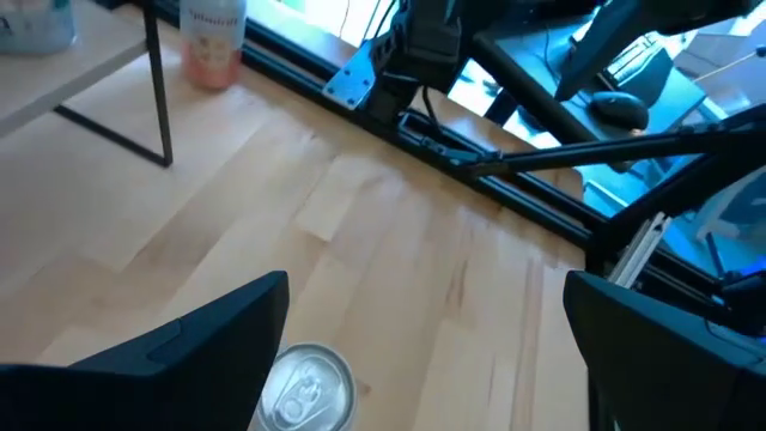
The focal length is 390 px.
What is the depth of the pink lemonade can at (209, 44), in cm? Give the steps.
Real size ≈ 6.3 cm
Edges: (183, 44), (242, 44)
Size in pixels = 242 - 183 = 59 px
Depth = focal length * real size / size in pixels = 390 * 6.3 / 59 = 41.6 cm
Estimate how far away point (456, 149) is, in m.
0.561
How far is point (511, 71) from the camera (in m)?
0.668
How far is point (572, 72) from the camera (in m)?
0.221
